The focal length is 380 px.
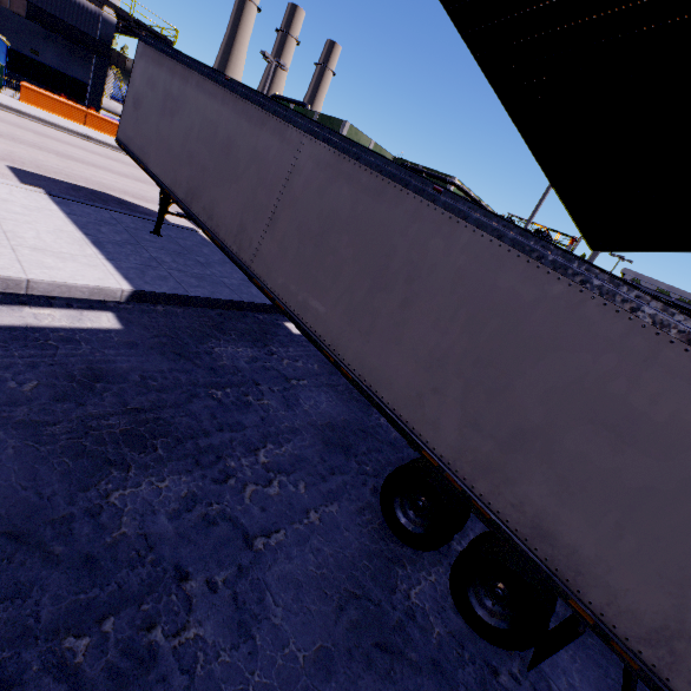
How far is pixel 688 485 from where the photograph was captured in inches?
131

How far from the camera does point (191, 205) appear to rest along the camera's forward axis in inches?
325

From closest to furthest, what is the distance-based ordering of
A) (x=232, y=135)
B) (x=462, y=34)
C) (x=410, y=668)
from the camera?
1. (x=410, y=668)
2. (x=462, y=34)
3. (x=232, y=135)

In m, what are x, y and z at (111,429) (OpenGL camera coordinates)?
(-2.79, -1.00, -4.42)

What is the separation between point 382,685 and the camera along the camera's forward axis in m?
3.50

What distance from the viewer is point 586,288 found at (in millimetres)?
3755

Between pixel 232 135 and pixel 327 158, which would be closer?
pixel 327 158

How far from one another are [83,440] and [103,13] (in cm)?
3781

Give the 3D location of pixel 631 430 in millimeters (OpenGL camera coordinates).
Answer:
(2646, -790, -3553)

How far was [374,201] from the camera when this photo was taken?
5.30 metres

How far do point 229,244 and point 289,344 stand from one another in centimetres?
252

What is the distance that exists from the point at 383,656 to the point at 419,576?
1203mm

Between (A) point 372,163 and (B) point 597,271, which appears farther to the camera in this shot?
(A) point 372,163

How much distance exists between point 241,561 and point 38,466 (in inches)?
87.7

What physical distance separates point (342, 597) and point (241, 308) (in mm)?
5918

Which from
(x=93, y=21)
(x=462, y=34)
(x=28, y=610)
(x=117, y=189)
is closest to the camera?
(x=28, y=610)

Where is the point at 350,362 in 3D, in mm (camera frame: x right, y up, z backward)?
(73, -249, -5556)

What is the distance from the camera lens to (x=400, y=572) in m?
4.70

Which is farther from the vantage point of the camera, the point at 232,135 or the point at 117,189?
the point at 117,189

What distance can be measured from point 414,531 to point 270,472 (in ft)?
6.72

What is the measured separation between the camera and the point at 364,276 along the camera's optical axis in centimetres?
540

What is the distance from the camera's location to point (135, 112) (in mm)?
9980

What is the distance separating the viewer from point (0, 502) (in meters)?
3.24
